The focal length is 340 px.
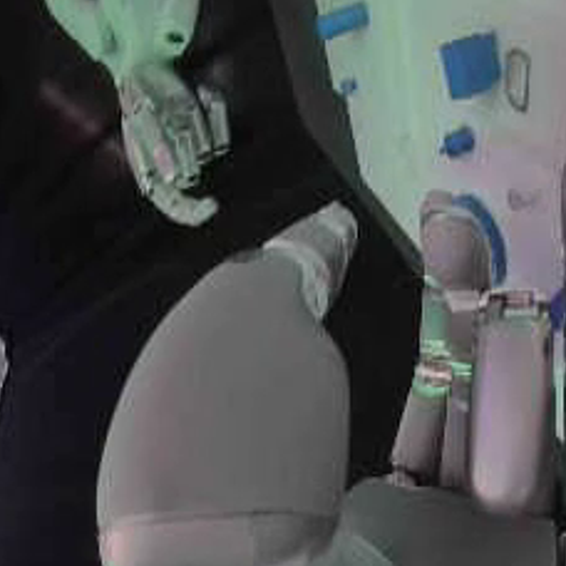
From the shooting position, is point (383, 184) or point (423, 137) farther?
point (383, 184)

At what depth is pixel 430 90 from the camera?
0.660 ft

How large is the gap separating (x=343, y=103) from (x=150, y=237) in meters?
1.081

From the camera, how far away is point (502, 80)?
4.96 inches

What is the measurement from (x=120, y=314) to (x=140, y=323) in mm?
126

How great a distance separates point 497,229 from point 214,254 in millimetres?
950

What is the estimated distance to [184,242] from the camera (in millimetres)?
1179

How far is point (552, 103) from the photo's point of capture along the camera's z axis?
0.102 m

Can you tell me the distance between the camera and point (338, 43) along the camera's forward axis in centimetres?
32.1

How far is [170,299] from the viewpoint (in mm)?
1045

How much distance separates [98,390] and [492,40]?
1.113 m

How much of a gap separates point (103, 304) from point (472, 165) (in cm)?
127.0

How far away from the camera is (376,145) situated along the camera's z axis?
35.3cm

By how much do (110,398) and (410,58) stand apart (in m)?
0.995

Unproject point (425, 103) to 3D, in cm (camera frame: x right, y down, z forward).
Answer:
(9.8, -10.6, 21.4)

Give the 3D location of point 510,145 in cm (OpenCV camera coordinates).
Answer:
(11.9, -6.2, 14.7)

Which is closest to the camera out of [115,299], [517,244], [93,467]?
[517,244]

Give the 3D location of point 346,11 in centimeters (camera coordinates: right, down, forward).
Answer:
(3.9, -16.6, 22.2)

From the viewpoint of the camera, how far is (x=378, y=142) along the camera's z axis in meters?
0.340

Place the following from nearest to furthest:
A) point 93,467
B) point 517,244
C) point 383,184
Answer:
1. point 517,244
2. point 383,184
3. point 93,467

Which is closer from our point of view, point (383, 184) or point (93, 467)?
point (383, 184)

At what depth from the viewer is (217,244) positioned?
1102mm
